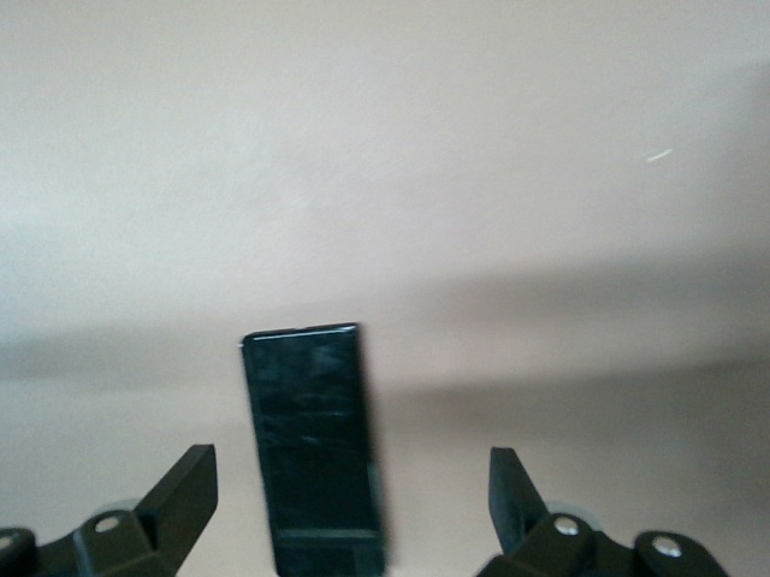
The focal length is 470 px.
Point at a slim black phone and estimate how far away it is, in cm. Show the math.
Pixel: (303, 372)
Endpoints: (260, 461), (372, 446)
Size in pixels = √((372 - 260)² + (461 - 446)²) = 113 px
Actual size ≈ 7.2 cm
Depth = focal length × actual size / size in pixels = 470 × 7.2 / 113 = 29.9 cm
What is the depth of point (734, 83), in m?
0.234
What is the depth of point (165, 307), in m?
0.287
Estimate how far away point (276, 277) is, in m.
0.276
